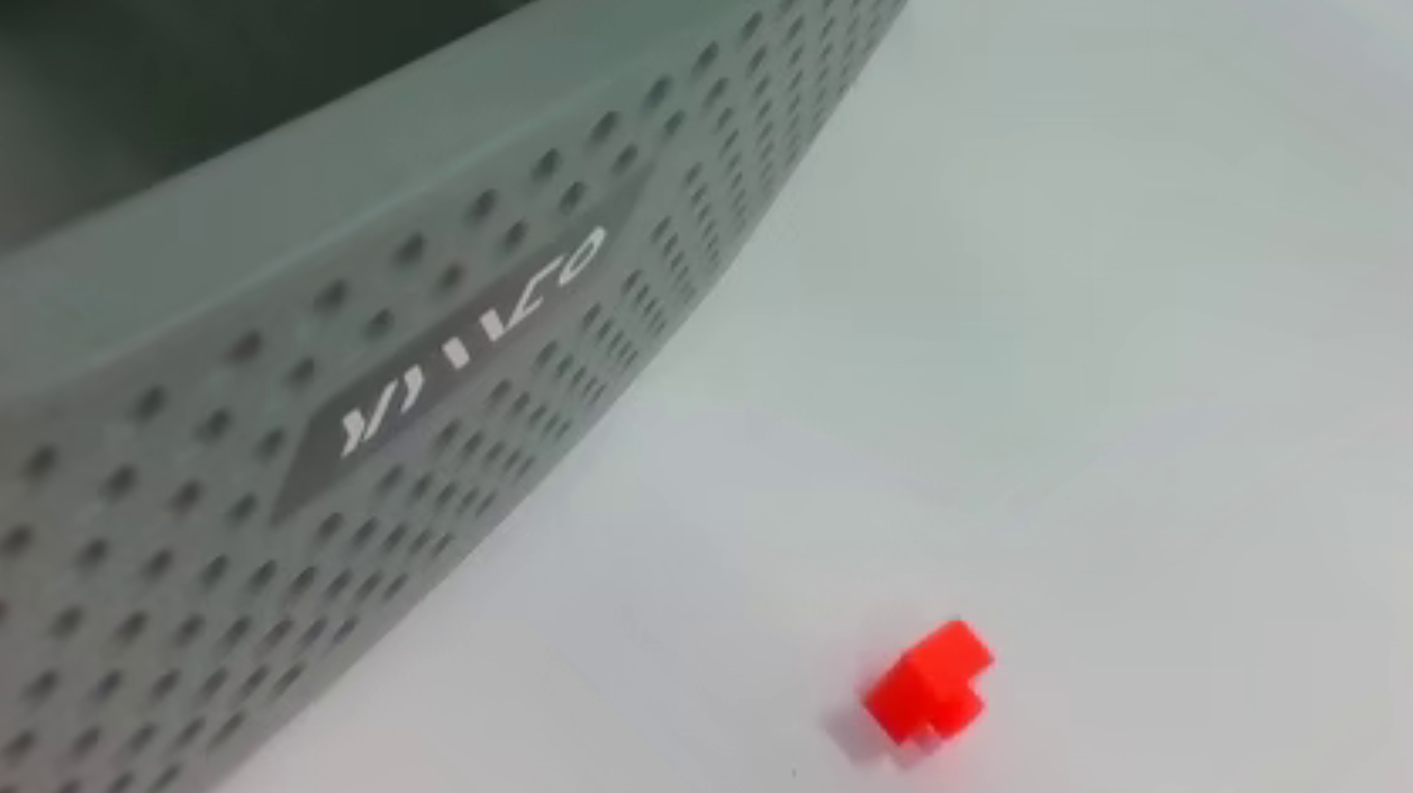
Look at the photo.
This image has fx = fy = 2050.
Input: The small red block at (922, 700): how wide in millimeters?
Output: I'd estimate 15 millimetres.
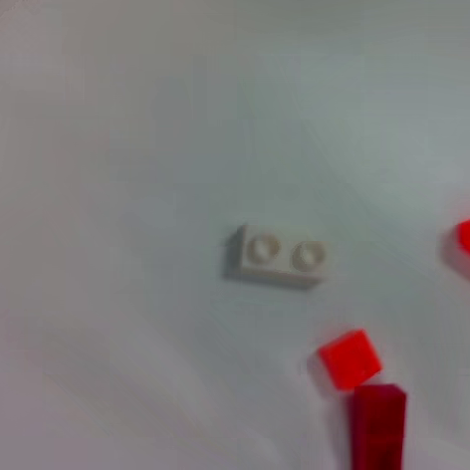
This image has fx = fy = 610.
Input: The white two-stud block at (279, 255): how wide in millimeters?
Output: I'd estimate 17 millimetres.
